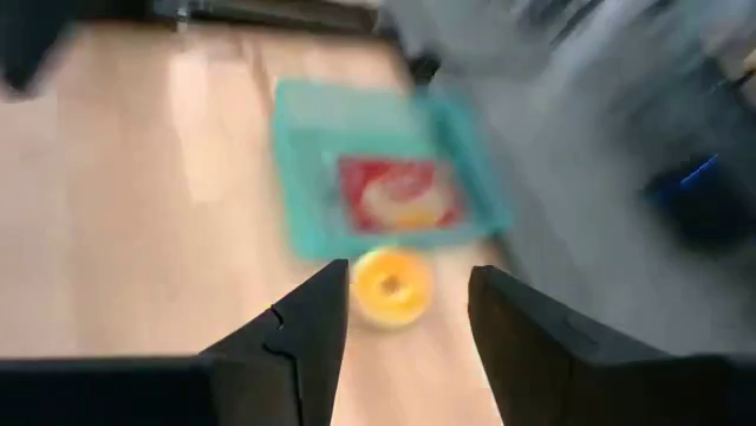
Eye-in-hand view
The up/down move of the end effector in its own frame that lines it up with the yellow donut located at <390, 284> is 0.150 meters down.
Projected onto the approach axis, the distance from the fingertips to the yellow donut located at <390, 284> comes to 0.241 meters.
